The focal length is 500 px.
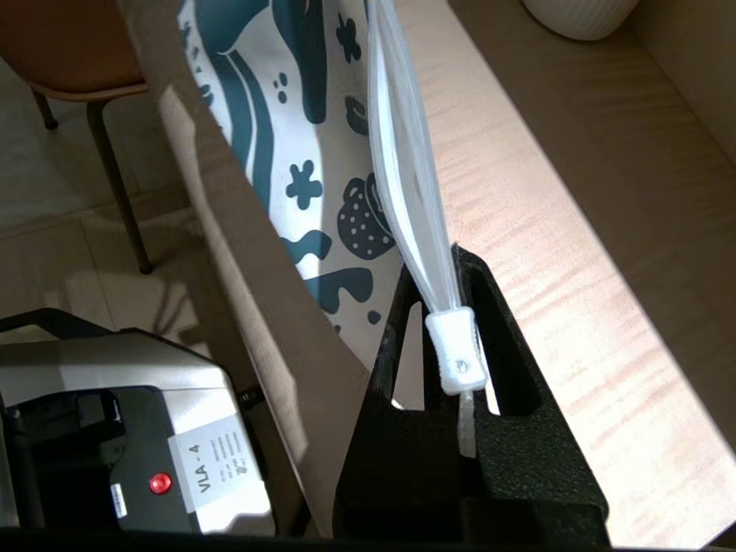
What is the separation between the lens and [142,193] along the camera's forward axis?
110.0cm

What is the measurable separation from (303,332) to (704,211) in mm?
289

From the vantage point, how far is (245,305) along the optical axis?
26.9 cm

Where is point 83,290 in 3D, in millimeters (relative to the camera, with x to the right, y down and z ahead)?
(-555, 29, 1004)

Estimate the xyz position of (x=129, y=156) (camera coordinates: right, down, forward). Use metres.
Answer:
(-0.525, -0.265, 1.132)

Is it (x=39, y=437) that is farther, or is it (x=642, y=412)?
(x=39, y=437)

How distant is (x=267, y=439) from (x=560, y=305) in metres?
0.76

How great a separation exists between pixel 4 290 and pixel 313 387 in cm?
99.6

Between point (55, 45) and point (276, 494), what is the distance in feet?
2.52

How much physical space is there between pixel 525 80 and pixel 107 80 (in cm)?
54.3

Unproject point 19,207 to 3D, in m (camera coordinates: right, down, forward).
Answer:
(-0.710, -0.140, 1.056)

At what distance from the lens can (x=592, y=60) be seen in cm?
37.0

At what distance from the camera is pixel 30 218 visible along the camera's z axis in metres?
1.05

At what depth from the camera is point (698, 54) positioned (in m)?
0.35

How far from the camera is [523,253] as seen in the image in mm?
290

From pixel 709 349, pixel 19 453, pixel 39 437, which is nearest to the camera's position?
pixel 709 349

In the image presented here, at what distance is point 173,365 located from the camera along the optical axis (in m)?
0.73

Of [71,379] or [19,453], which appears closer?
[19,453]

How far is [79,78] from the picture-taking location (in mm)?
643

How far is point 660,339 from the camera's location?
0.928ft

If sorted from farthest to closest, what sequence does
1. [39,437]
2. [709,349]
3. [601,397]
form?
[39,437], [709,349], [601,397]

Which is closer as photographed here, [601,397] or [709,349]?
[601,397]

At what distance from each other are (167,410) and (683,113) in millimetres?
696
